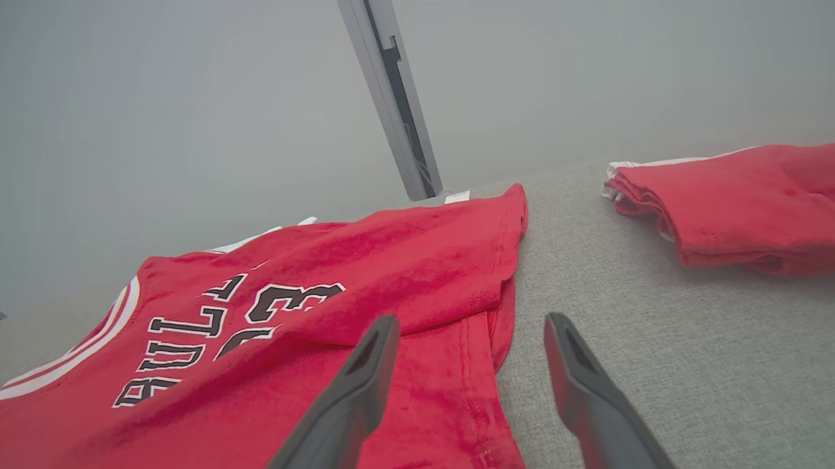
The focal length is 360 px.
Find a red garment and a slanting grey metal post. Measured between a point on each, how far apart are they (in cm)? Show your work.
Red garment: pixel (146, 426), depth ~ 21.5 cm
Slanting grey metal post: pixel (370, 20), depth ~ 53.9 cm
Gap across the image ~ 47.0 cm
Depth gap = 53.9 - 21.5 = 32.4 cm
Straight-line distance = sqrt(gap across the image**2 + depth gap**2) = sqrt(47.0**2 + 32.4**2) = 57.1 cm
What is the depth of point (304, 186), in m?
0.67
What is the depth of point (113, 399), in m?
0.25
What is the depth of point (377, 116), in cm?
61.0
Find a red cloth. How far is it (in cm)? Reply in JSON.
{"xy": [784, 209], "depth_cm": 20.1}
